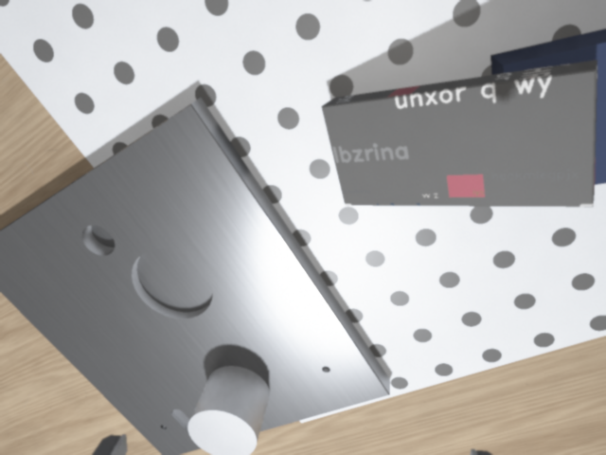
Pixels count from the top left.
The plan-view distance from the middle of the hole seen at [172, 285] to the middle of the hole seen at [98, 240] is 0.045 m.
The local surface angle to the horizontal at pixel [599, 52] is 0°.
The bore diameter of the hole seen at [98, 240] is 0.018 m.
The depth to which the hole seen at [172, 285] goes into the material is 0.006 m.
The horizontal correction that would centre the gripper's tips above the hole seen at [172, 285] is 0.104 m.
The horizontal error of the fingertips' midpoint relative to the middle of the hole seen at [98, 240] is 0.131 m.
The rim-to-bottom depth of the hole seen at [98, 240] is 0.009 m.
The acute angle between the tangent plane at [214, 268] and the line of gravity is 90°.
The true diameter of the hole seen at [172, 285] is 0.046 m.
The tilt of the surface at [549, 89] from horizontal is 21°.
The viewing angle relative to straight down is 30°.
